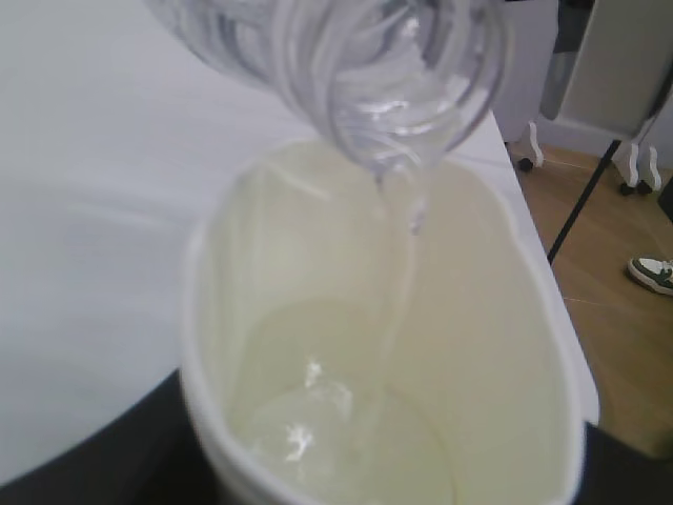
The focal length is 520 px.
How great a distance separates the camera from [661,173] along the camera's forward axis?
2.067 m

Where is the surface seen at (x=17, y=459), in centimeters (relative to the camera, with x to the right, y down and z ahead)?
(-10.3, 7.2, 16.8)

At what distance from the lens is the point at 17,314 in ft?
0.693

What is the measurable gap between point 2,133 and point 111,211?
0.314ft

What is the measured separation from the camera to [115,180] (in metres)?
0.289

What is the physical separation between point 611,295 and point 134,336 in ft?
5.015

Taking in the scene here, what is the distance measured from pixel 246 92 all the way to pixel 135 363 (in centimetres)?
25.8

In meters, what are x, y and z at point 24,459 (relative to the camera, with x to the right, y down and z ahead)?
(-0.101, 0.072, 0.168)

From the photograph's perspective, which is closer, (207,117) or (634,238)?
(207,117)

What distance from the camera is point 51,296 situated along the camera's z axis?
0.221 metres

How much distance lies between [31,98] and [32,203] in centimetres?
11.2

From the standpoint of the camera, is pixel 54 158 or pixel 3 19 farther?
pixel 3 19

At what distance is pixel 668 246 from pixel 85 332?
1933 mm

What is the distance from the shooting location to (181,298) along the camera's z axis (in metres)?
0.234

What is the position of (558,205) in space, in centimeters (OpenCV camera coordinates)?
(77.6, -10.3, 181.7)

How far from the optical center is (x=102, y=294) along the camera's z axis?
0.227m

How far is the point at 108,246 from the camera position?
25.0 cm

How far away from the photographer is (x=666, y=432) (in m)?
1.138

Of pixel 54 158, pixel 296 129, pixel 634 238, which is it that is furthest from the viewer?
pixel 634 238

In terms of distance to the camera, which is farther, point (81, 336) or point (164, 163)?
point (164, 163)

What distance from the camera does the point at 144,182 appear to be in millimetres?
294

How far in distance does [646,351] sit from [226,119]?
1.338 m

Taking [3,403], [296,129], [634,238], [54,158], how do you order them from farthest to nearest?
[634,238]
[296,129]
[54,158]
[3,403]
